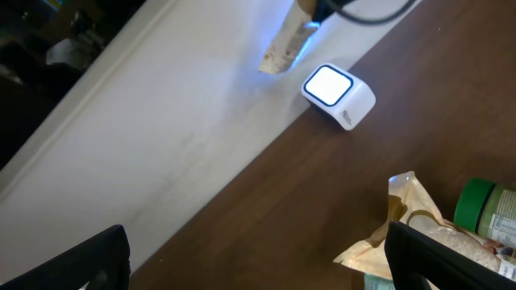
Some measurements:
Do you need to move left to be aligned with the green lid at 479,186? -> no
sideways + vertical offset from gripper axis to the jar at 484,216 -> The sideways and vertical offset from the gripper's axis to the jar at 484,216 is 25.4 cm to the right and 12.7 cm down.
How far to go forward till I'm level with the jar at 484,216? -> Approximately 15.5 cm.
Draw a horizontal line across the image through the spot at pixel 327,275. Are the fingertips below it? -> No.
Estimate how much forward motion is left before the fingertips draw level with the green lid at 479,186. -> About 18.3 cm, forward only.
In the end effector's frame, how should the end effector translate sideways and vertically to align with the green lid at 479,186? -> Move the gripper 26.0 cm to the right and 10.6 cm down.
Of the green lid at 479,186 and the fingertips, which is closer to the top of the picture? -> The green lid at 479,186 is nearer the top of the picture than the fingertips.
